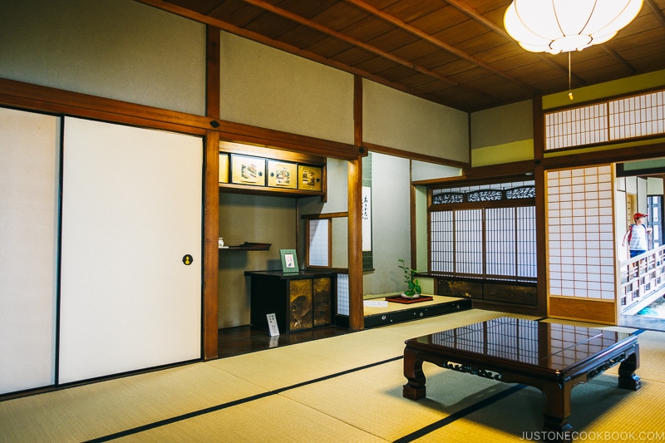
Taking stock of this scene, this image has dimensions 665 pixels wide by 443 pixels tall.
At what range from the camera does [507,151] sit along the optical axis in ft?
20.2

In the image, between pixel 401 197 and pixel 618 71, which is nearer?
pixel 618 71

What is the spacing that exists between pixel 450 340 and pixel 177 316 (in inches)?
83.5

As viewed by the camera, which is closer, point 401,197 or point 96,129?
point 96,129

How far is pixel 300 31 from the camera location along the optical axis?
399cm

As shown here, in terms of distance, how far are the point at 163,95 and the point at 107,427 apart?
2366 mm

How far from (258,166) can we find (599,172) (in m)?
4.19

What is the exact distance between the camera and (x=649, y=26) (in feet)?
12.9

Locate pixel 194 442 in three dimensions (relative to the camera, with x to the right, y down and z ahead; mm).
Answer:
(-669, 1069, 2086)

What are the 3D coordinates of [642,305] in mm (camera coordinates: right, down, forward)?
(4879, 1319, 6777)

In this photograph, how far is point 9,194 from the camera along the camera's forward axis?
2.78 m

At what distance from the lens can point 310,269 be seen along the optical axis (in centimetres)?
556

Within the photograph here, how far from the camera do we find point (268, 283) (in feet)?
16.2

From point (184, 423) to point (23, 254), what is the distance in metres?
1.58

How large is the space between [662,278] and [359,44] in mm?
7178

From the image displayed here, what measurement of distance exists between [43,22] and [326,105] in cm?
255

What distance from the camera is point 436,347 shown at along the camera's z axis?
257 centimetres

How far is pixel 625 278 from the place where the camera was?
7195 millimetres

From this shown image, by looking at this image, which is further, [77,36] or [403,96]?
[403,96]

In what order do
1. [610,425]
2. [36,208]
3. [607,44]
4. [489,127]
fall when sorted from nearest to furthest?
1. [610,425]
2. [36,208]
3. [607,44]
4. [489,127]

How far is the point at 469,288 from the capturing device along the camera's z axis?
21.7 feet

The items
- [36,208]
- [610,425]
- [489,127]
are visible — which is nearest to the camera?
[610,425]

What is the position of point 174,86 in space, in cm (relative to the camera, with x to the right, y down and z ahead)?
(-127, -108, 346)
